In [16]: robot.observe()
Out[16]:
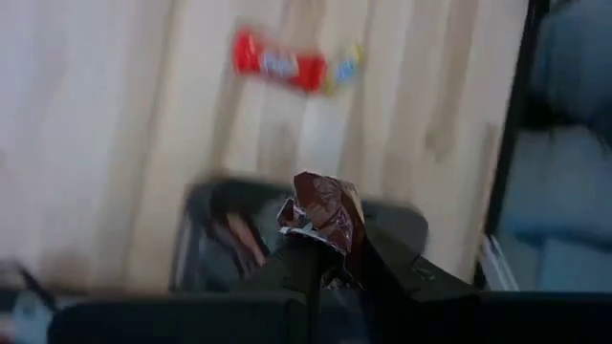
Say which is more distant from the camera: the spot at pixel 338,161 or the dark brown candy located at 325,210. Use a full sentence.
For the spot at pixel 338,161 versus the dark brown candy located at 325,210, the deeper object is the spot at pixel 338,161.
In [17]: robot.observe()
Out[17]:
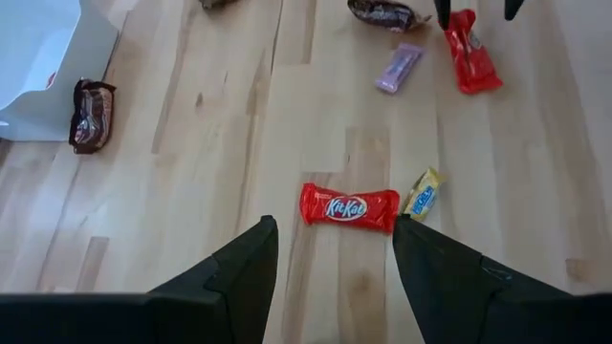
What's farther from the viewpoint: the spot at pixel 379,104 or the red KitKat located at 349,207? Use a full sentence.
Of the spot at pixel 379,104 and the red KitKat located at 349,207, the one farther from the camera is the spot at pixel 379,104.
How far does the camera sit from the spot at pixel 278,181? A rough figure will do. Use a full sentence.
The depth of the spot at pixel 278,181 is 31 cm.
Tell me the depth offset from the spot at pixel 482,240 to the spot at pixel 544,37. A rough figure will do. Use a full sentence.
The camera's distance to the spot at pixel 544,37 is greater than its distance to the spot at pixel 482,240 by 5 cm.
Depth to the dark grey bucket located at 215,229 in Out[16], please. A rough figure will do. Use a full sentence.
Measured from the camera, the dark grey bucket located at 215,229 in Out[16] is 30 cm away.
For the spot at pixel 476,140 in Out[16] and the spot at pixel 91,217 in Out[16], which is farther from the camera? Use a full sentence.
Between the spot at pixel 476,140 in Out[16] and the spot at pixel 91,217 in Out[16], the object deeper in the scene is the spot at pixel 476,140 in Out[16].
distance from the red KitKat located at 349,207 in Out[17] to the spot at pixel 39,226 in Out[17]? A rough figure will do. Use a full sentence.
The 3D distance between the red KitKat located at 349,207 in Out[17] and the spot at pixel 39,226 in Out[17] comes to 34 cm.
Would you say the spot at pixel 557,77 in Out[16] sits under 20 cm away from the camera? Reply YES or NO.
NO.
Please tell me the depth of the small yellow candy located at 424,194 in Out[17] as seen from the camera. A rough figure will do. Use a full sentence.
The camera's distance to the small yellow candy located at 424,194 in Out[17] comes out to 27 cm.
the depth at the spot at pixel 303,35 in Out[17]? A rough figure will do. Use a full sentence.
The spot at pixel 303,35 in Out[17] lies at roughly 36 cm from the camera.
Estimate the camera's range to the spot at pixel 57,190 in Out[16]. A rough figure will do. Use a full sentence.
The camera is separated from the spot at pixel 57,190 in Out[16] by 28 cm.
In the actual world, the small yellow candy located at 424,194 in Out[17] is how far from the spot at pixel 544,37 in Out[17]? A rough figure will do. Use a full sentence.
The real-world distance between the small yellow candy located at 424,194 in Out[17] and the spot at pixel 544,37 in Out[17] is approximately 21 cm.
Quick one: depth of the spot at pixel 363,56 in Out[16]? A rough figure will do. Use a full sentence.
Along the camera's viewing axis, the spot at pixel 363,56 in Out[16] is 32 cm out.
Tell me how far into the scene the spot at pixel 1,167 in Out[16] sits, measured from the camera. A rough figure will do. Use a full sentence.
Along the camera's viewing axis, the spot at pixel 1,167 in Out[16] is 27 cm out.
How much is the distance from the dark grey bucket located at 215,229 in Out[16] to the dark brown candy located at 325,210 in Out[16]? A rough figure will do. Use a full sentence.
The actual distance between the dark grey bucket located at 215,229 in Out[16] and the dark brown candy located at 325,210 in Out[16] is close to 24 cm.
